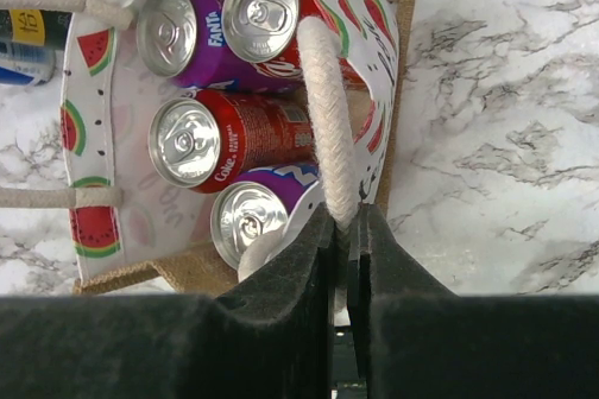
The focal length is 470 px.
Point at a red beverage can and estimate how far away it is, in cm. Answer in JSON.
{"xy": [218, 134], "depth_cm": 26.9}
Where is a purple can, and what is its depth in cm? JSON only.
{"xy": [183, 48], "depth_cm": 27.3}
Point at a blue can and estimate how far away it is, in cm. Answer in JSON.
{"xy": [14, 63], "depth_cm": 44.2}
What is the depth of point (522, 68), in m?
0.319
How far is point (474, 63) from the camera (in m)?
0.330
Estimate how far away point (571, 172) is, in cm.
31.0
